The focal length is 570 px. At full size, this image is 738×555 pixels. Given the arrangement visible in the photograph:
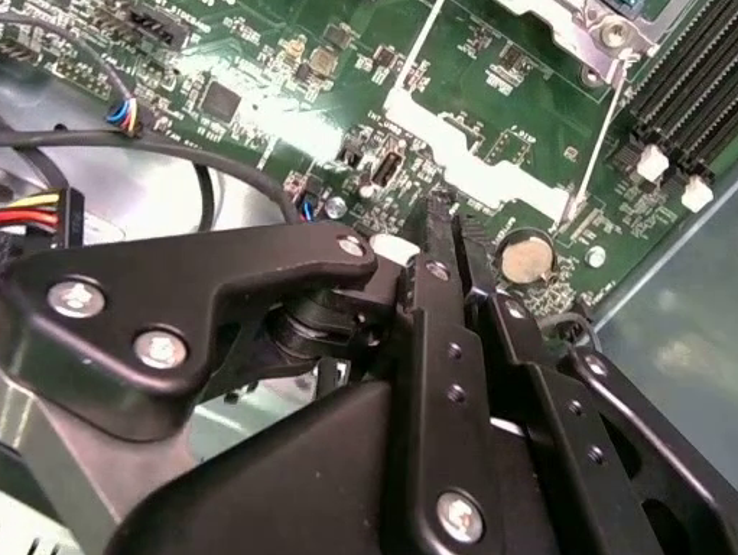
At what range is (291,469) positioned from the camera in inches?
2.75

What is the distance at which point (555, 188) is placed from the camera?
0.203 m

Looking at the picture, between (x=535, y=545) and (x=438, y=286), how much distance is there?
58 millimetres

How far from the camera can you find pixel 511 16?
0.571ft

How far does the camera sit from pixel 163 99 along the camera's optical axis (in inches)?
7.67

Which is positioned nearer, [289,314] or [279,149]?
[289,314]

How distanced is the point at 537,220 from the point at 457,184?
34 millimetres

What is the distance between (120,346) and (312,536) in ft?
0.103

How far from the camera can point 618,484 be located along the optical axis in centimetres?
8.2

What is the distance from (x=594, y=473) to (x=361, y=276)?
0.055 meters

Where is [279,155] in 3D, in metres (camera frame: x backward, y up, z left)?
(-0.203, 0.043, 0.031)

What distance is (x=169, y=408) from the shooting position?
0.229 ft

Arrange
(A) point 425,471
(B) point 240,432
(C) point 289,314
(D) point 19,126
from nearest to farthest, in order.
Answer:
1. (A) point 425,471
2. (C) point 289,314
3. (B) point 240,432
4. (D) point 19,126

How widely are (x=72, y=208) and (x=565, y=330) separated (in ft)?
0.598

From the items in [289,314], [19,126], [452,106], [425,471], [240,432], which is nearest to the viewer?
[425,471]

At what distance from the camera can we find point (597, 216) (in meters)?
0.207

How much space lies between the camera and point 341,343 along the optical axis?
0.116 metres

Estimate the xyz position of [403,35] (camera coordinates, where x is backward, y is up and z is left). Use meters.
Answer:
(-0.179, 0.077, -0.011)

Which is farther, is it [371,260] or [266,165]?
[266,165]

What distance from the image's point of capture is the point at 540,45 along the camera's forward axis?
0.178 meters

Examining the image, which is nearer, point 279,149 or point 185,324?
point 185,324

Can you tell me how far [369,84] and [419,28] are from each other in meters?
0.024

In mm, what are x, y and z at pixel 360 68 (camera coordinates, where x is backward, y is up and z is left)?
(-185, 68, 3)
